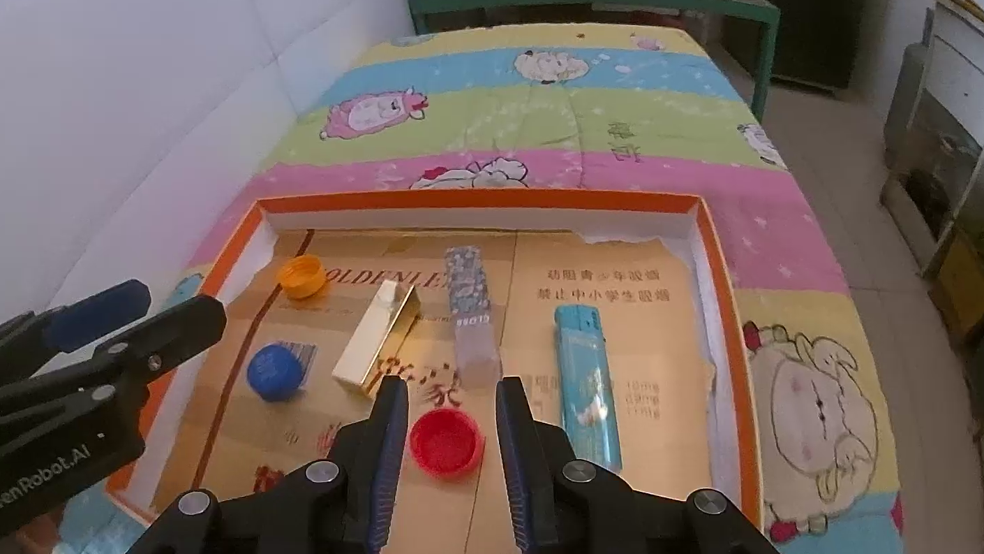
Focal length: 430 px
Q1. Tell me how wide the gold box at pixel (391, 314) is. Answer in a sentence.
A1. The gold box at pixel (391, 314) has a width of 2.4 centimetres.

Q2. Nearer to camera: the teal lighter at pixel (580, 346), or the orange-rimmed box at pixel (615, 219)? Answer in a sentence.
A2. Between the teal lighter at pixel (580, 346) and the orange-rimmed box at pixel (615, 219), the lens is nearest to the teal lighter.

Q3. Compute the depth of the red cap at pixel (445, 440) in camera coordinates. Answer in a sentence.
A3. From the lens, the red cap at pixel (445, 440) is about 18.0 centimetres away.

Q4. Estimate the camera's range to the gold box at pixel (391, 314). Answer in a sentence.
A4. The camera's distance to the gold box at pixel (391, 314) comes out to 21.1 centimetres.

